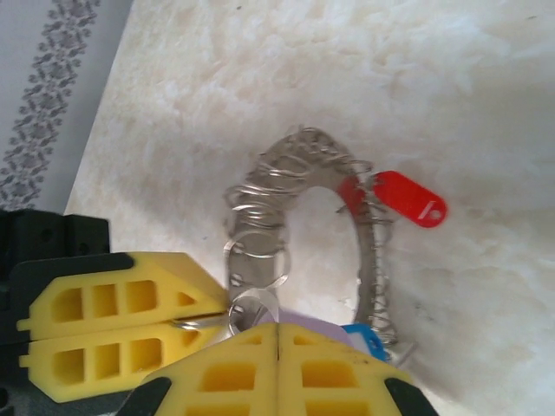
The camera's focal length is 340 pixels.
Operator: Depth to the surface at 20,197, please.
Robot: 653 mm
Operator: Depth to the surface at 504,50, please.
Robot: 207 mm
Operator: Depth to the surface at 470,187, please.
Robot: 206 mm
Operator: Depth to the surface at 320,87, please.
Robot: 297 mm
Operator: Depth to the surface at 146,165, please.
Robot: 475 mm
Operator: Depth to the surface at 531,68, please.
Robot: 196 mm
